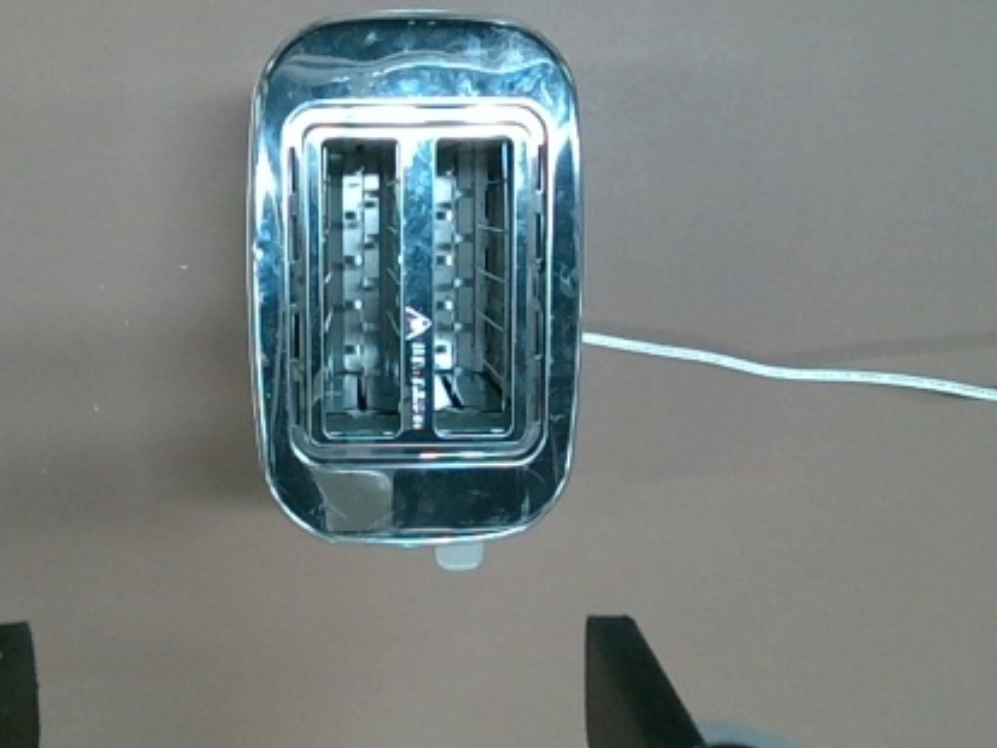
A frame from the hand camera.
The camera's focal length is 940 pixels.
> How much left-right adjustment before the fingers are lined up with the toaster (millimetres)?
33 right
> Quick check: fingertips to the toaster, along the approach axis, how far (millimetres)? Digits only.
272
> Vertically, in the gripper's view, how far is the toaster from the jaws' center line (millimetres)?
29 up
